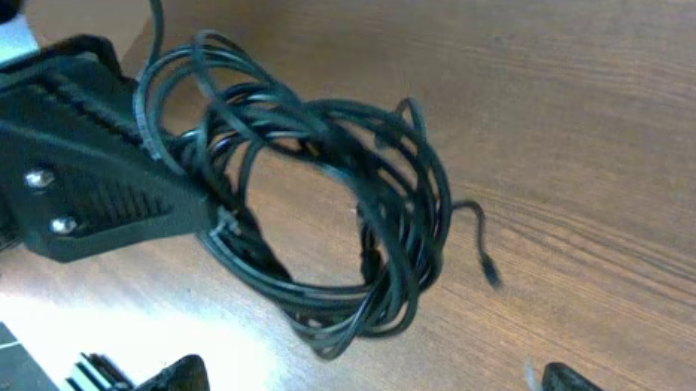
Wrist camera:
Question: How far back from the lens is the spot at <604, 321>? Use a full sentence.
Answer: The camera is separated from the spot at <604, 321> by 36.1 cm.

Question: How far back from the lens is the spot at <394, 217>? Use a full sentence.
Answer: The camera is separated from the spot at <394, 217> by 15.4 cm.

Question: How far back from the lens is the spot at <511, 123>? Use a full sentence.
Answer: The camera is separated from the spot at <511, 123> by 47.0 cm.

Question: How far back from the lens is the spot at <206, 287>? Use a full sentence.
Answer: The camera is separated from the spot at <206, 287> by 57.1 cm.

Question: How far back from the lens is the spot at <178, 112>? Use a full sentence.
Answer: The camera is separated from the spot at <178, 112> by 74.2 cm.

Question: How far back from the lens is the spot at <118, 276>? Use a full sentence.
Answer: The camera is separated from the spot at <118, 276> by 65.3 cm.

